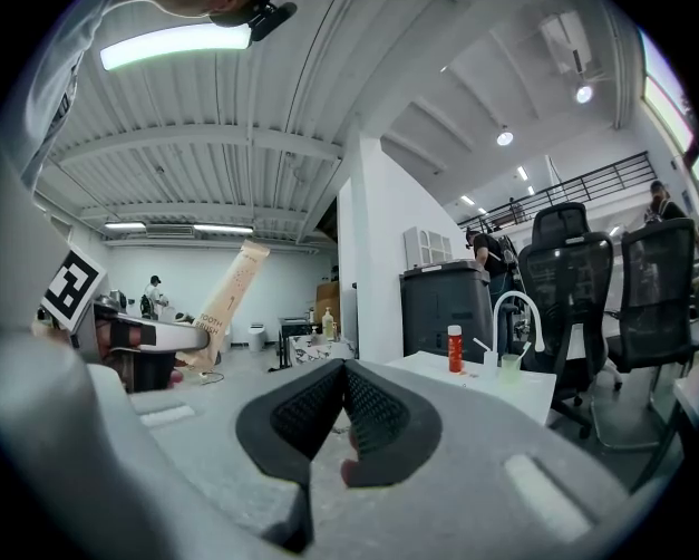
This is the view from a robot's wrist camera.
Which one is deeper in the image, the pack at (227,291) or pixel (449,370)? pixel (449,370)
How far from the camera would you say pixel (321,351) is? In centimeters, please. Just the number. 114.9
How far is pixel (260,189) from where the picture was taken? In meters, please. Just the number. 2.296
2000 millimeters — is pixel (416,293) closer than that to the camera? yes
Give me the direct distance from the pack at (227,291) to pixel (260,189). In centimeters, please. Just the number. 283.1
